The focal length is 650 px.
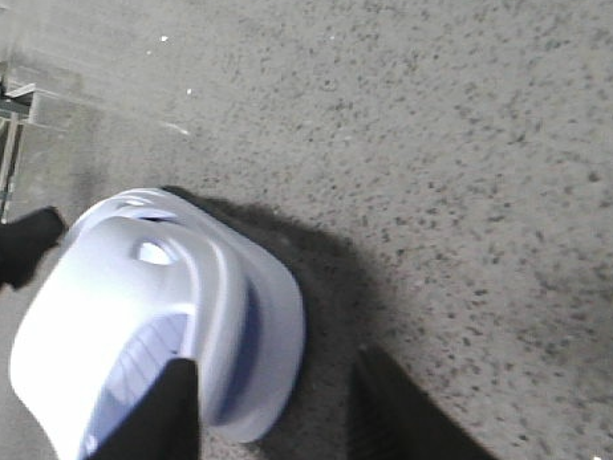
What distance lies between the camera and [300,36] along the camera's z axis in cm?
32.1

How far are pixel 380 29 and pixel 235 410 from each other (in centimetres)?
16.6

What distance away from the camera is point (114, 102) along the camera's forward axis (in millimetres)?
547

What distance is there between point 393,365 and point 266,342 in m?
0.154

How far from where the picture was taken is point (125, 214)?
31.3cm

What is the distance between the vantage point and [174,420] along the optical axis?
0.291 feet

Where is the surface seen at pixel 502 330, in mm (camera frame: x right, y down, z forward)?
(58, 30, 196)

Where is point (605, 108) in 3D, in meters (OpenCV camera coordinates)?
(0.082, -0.033, 0.183)

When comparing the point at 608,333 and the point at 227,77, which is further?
the point at 227,77

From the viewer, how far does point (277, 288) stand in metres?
0.271

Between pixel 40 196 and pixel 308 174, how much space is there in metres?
0.509

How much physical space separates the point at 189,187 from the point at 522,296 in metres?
0.245

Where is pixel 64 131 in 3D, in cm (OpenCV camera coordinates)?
(-25.4, -10.3, 67.1)

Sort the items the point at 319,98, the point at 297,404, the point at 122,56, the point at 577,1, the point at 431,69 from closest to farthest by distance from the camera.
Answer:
1. the point at 577,1
2. the point at 431,69
3. the point at 297,404
4. the point at 319,98
5. the point at 122,56

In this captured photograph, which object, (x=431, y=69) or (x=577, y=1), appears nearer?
(x=577, y=1)

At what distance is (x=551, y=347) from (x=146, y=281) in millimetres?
132

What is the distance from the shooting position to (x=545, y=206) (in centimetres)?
19.2

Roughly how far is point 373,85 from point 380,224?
0.060 meters

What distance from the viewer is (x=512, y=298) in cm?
19.5

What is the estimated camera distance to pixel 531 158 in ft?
0.654

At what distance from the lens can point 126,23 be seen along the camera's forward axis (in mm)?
562

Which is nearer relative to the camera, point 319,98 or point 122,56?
point 319,98

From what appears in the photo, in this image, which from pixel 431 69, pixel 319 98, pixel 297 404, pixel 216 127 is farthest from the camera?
pixel 216 127
